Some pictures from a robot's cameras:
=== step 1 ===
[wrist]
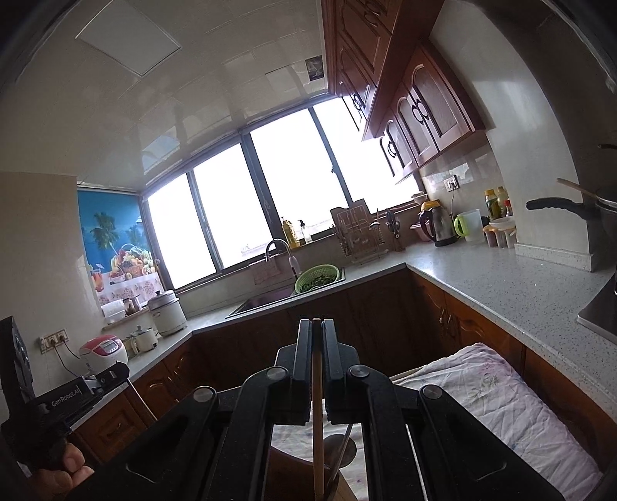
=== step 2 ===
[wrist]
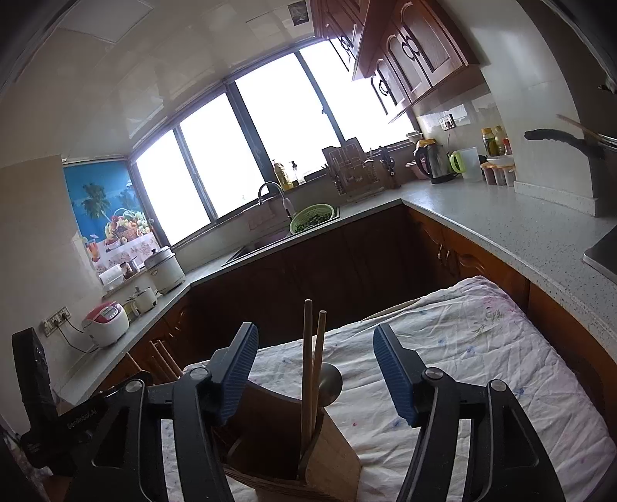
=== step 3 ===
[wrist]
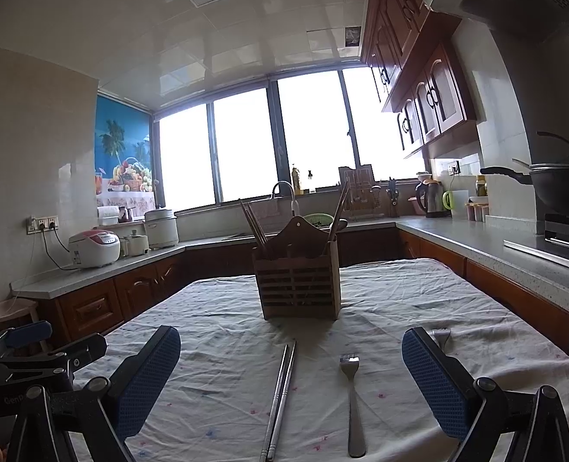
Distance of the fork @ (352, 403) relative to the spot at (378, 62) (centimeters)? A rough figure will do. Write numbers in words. Two hundred eighteen centimetres.
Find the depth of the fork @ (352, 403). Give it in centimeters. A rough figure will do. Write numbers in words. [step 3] Twenty-two centimetres.
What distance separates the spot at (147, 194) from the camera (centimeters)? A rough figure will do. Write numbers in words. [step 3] Two hundred forty-three centimetres.
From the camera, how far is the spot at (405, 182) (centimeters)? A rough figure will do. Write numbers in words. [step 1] One hundred eighty-three centimetres.
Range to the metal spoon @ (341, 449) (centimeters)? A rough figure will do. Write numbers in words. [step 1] Sixteen centimetres.
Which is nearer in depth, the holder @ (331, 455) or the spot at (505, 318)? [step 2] The holder @ (331, 455).
